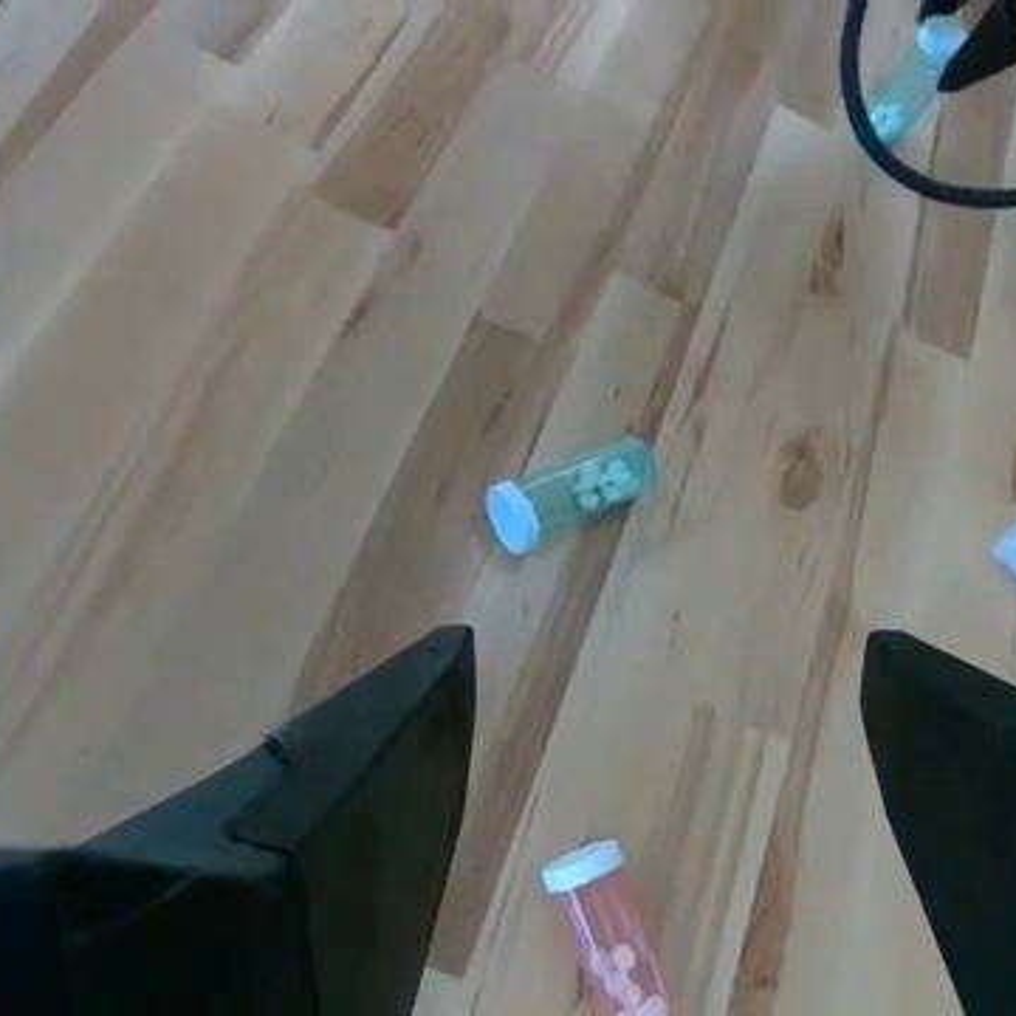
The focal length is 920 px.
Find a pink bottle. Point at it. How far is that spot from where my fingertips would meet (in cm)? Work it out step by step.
Where the fingertips would meet: pixel (689, 675), depth ~ 11.0 cm
Pink bottle: pixel (582, 876), depth ~ 28.6 cm
Forward = object depth - fingertip depth = 28.6 - 11.0 = 17.6 cm
Right of the fingertips ~ -1.7 cm
Down from the fingertips ~ 9.4 cm
Total distance = sqrt(forward**2 + right**2 + down**2) = sqrt(17.6**2 + (-1.7)**2 + 9.4**2) = 20.0 cm
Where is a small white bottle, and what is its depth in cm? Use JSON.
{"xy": [910, 88], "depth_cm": 45.6}
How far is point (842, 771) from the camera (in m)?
0.34
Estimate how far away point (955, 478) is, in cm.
40.7
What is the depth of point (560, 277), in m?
0.39
